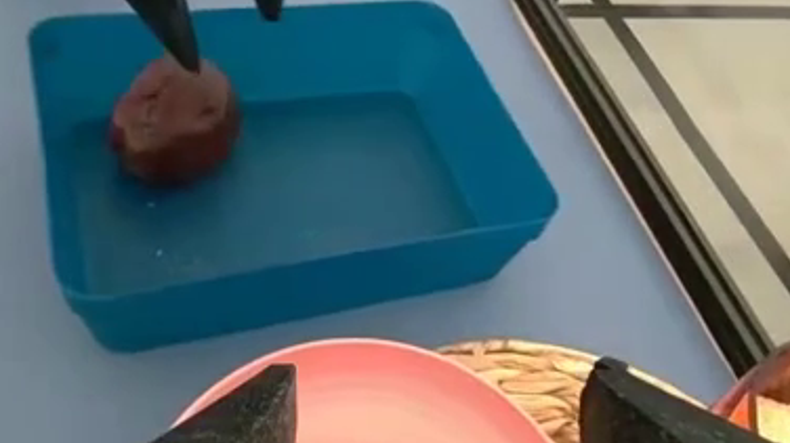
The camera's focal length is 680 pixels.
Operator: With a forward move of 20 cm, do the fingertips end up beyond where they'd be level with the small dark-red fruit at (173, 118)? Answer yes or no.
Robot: no
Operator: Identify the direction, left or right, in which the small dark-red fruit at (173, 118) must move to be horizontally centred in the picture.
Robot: right
